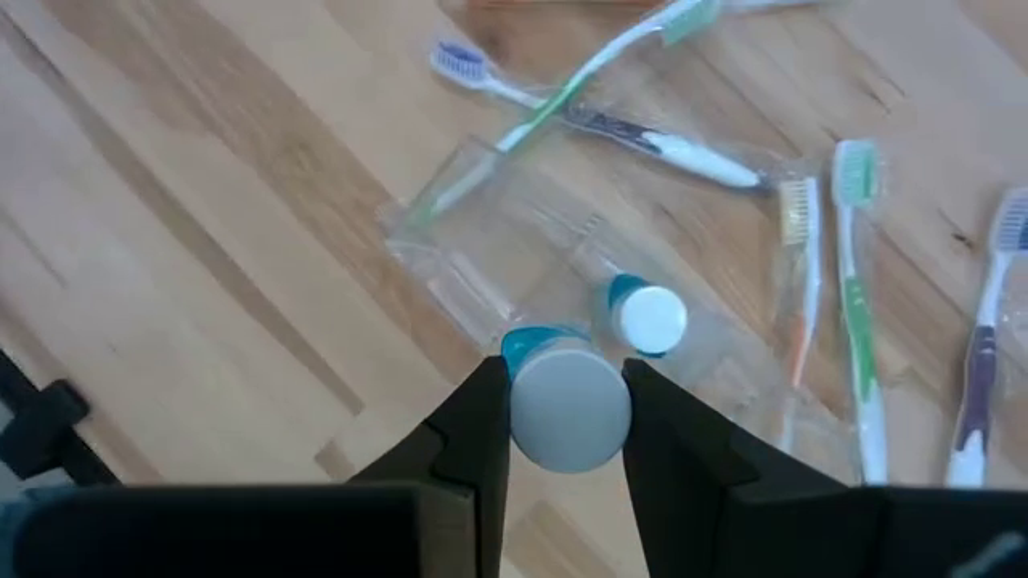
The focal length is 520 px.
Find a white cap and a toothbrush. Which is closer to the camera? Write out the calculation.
White cap: pixel (651, 313), depth ≈ 18.5 cm
Toothbrush: pixel (1001, 248), depth ≈ 24.7 cm
Compare the depths: 18.5 < 24.7
Closer to the camera: white cap
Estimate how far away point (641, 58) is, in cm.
26.2
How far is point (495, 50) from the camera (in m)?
0.27
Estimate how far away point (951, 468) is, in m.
0.25
